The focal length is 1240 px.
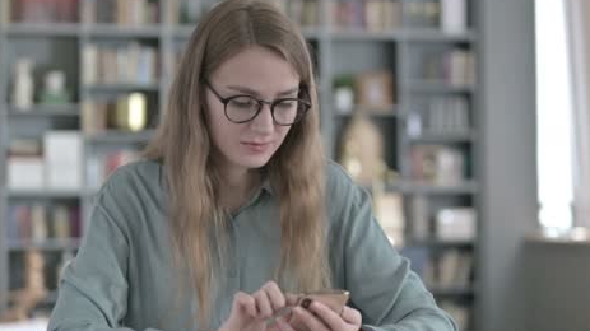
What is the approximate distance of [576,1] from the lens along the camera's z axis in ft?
26.3

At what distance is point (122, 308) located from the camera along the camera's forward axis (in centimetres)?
212

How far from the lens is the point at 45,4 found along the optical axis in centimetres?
770

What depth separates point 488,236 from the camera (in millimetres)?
8324

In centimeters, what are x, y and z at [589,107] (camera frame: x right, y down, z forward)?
(186, -37, 785)

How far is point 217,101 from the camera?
7.01 ft

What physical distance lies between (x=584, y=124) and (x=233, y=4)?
237 inches

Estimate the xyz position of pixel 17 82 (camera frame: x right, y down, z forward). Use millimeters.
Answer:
(-1720, -517, 7658)

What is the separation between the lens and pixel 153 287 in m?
2.17

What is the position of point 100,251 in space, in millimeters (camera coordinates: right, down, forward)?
(-333, 147, 2110)

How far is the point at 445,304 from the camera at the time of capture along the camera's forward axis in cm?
838

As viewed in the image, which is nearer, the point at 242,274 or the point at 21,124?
the point at 242,274

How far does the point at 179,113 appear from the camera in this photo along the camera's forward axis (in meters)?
2.20

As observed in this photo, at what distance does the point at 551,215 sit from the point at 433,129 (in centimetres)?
103

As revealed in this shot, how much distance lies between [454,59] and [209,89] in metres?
6.25

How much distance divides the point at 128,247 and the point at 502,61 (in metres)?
6.46

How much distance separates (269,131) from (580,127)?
6.15 metres

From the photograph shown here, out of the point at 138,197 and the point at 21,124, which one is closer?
the point at 138,197

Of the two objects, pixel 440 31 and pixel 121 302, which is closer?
pixel 121 302

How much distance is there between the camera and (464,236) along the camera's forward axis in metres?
8.32

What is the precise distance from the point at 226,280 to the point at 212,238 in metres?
0.08
